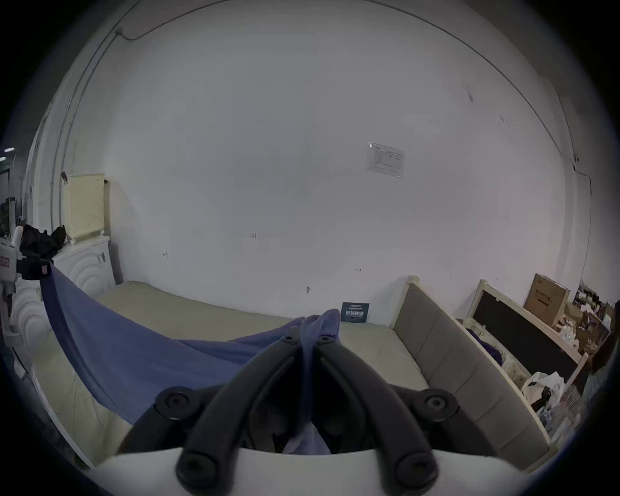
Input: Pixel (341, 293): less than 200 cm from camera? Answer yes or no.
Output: Yes
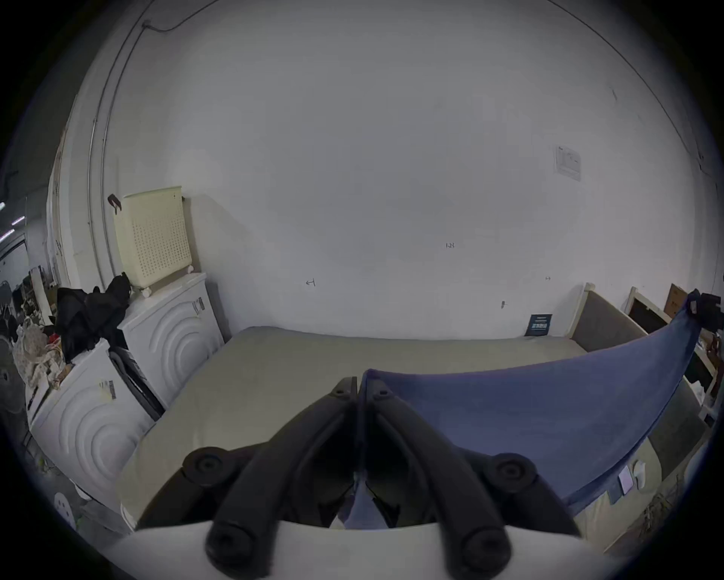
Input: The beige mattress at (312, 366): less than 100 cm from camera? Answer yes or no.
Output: Yes
